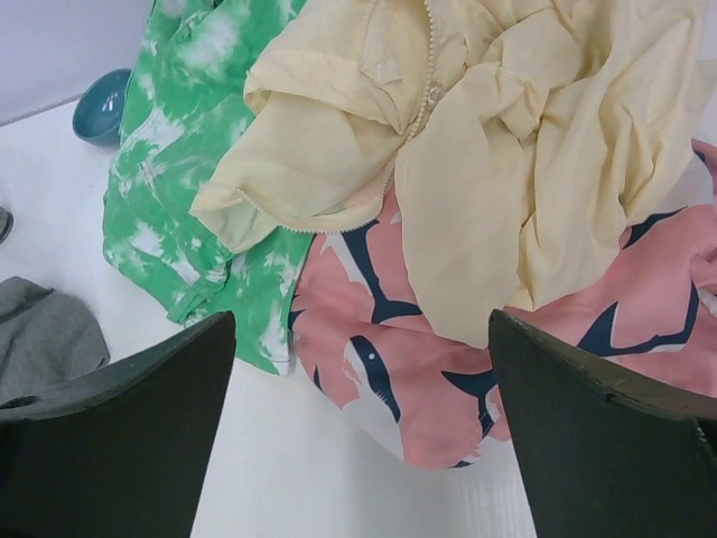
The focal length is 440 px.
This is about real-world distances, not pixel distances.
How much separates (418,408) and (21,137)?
78.1cm

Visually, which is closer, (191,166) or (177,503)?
(177,503)

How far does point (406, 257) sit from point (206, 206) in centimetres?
18.1

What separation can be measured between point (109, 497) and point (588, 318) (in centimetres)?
25.1

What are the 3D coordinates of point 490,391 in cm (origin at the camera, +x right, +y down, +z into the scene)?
(8.2, 7.8, 28.5)

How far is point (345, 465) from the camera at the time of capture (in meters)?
0.351

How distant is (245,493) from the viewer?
0.373m

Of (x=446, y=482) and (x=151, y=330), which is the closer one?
(x=446, y=482)

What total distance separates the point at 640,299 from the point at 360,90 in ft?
0.693

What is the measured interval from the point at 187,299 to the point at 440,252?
0.301m

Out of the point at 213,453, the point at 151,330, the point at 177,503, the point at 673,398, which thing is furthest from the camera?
the point at 151,330

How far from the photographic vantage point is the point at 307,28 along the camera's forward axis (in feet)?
0.936

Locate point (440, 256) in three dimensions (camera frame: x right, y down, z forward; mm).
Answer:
(44, -9, 253)

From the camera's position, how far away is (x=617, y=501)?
75 millimetres

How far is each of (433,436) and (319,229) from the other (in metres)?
0.180

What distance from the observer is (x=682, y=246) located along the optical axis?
0.796 ft

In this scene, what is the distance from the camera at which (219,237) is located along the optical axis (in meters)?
0.389

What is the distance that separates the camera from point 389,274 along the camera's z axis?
32.9 centimetres

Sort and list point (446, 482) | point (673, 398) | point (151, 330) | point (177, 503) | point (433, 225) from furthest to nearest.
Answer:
point (151, 330) > point (446, 482) > point (433, 225) > point (177, 503) > point (673, 398)

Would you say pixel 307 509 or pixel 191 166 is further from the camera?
pixel 191 166

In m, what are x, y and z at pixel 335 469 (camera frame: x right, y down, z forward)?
(-0.023, 0.159, 0.353)

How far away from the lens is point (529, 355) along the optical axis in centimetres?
11.5

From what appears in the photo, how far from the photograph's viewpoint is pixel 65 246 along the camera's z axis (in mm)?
577
